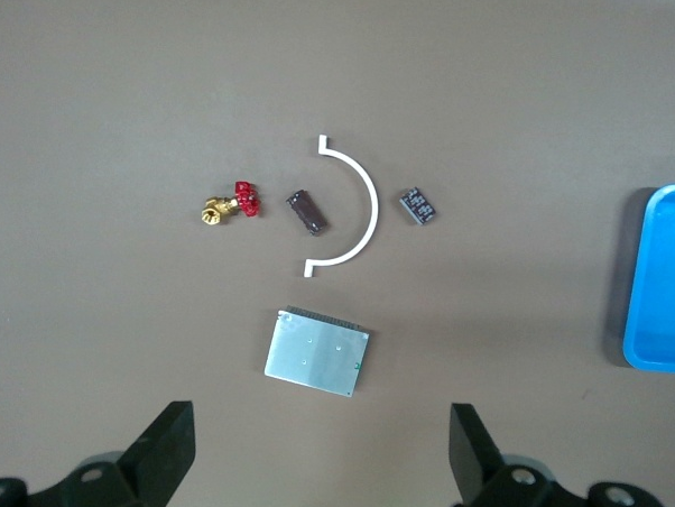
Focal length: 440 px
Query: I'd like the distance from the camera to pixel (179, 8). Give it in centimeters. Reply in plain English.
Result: Measured from the camera, pixel (179, 8) is 60.8 centimeters away.
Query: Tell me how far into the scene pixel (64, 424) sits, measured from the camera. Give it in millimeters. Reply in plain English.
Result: From the viewpoint of this photo, pixel (64, 424) is 682 millimeters away.
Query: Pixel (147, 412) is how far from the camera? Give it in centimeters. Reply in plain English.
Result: Pixel (147, 412) lies at roughly 67.4 centimeters from the camera.
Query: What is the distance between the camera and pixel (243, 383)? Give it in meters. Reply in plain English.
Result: In this image, the depth of pixel (243, 383) is roughly 0.662 meters.
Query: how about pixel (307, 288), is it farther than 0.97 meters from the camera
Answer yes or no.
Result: no
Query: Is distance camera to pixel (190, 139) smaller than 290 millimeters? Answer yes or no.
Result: no
